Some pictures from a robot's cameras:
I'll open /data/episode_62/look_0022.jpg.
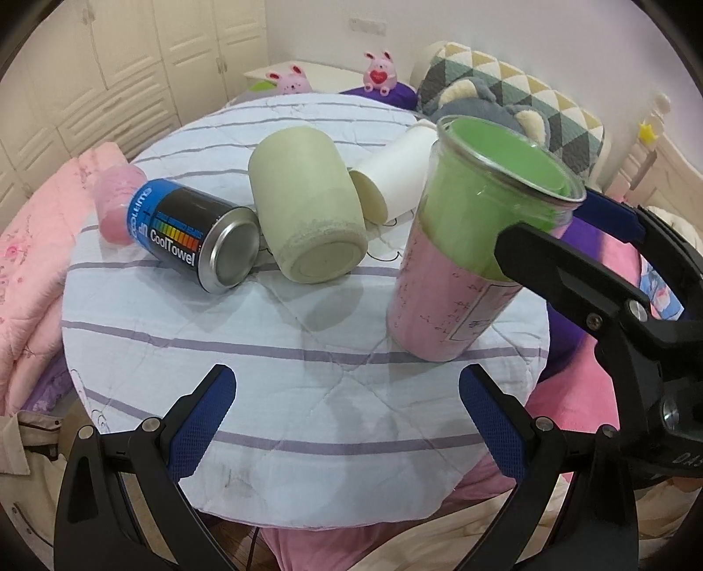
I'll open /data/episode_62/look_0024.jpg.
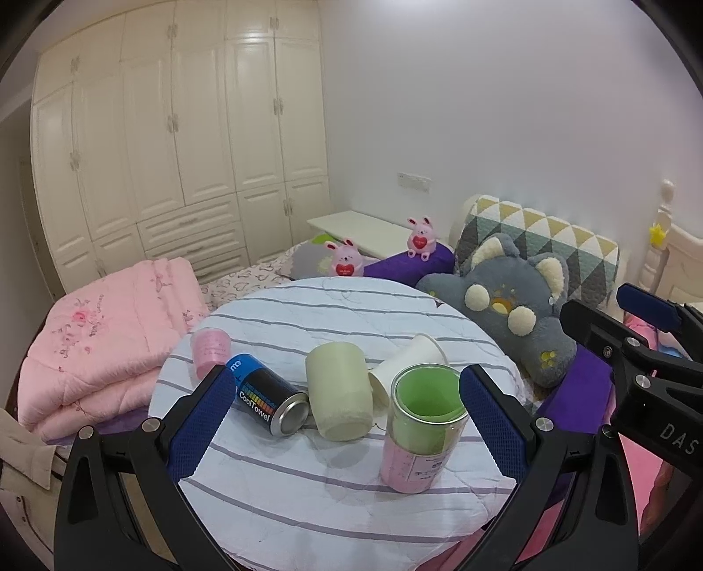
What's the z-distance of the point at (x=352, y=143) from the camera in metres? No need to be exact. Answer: About 1.77 m
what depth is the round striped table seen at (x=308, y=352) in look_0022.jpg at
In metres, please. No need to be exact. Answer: About 0.17 m
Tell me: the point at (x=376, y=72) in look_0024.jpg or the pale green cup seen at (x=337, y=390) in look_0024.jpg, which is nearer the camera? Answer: The pale green cup seen at (x=337, y=390) in look_0024.jpg
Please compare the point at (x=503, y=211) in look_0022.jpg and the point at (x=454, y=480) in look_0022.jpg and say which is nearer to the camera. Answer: The point at (x=503, y=211) in look_0022.jpg
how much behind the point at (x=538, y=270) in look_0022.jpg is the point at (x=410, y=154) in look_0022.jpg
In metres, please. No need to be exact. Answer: About 0.13 m
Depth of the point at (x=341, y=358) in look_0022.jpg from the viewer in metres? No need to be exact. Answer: About 0.17 m
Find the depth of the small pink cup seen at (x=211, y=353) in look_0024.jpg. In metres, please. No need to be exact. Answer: About 0.35 m
